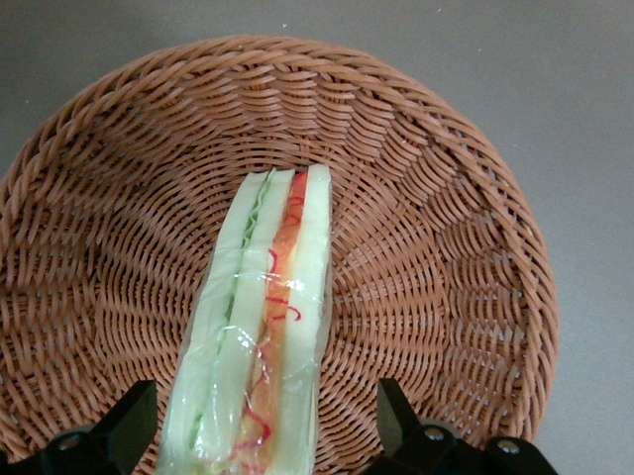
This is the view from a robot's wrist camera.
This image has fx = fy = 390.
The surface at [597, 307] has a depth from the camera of 9 in.
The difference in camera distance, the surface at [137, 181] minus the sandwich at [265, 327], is 3 in.
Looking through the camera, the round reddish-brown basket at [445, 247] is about 9 in away.
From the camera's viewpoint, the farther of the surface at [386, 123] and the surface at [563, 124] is the surface at [563, 124].
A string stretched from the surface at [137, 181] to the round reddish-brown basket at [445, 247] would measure 7 in.
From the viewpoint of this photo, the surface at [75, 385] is 9 in away.
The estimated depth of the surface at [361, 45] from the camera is 9 in.
